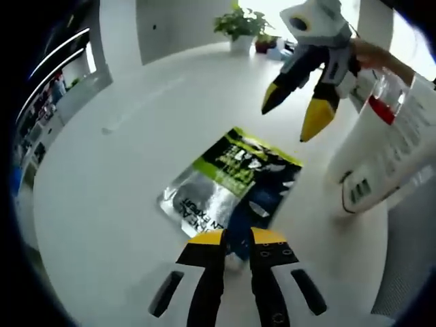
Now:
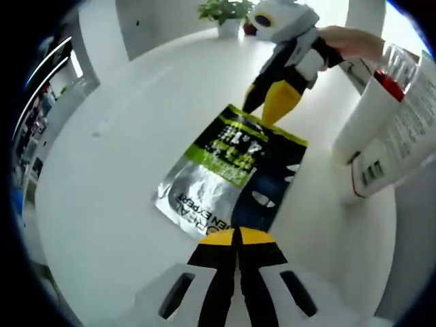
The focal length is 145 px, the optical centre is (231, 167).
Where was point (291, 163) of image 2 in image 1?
[287, 180]
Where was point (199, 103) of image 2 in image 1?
[208, 118]
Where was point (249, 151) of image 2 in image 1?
[250, 167]
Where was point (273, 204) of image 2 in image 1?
[267, 214]
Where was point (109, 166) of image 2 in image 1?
[117, 165]
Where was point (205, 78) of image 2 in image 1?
[215, 94]
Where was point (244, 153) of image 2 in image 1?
[245, 168]
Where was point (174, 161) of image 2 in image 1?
[181, 168]
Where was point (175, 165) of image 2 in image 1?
[182, 173]
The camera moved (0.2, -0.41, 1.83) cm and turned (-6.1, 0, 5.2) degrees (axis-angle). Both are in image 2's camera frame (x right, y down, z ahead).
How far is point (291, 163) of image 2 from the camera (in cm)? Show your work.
Match in image 1: (287, 180)
Lens distortion: small
With the camera's turn undone = (287, 180) rotated by (6.1, 0, -5.2) degrees = (287, 159)
Parallax in x = 287 - 291 = -4 px, too small to triangulate
Estimated depth ≈ 15.2 cm
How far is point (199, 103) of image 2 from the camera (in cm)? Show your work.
Match in image 1: (208, 118)
Lens distortion: too large to triangulate
Estimated depth ≈ 21.4 cm
